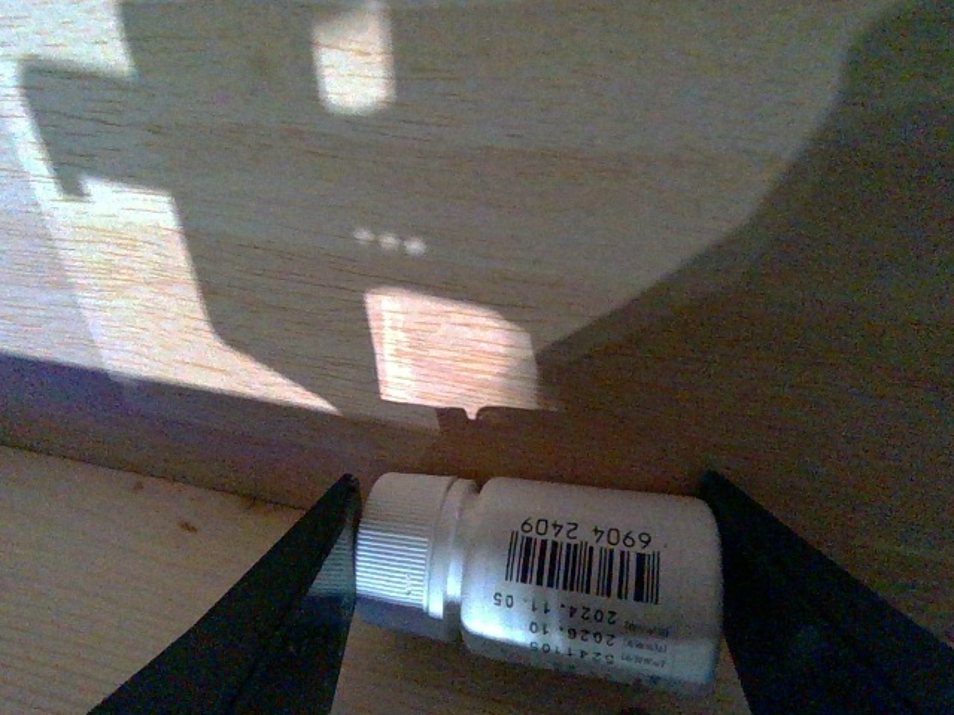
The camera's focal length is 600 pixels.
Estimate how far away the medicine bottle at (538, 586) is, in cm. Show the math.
Physical size ≈ 2.7 cm
Edge pixels: (530, 665), (549, 484)
Size in pixels = √((549 − 530)² + (665 − 484)²) = 182 px
Distance from the camera = focal length × physical size / size in pixels = 600 × 2.7 / 182 = 8.9 cm
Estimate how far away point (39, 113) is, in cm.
9.7
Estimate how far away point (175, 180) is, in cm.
9.7
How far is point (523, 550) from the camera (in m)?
0.089
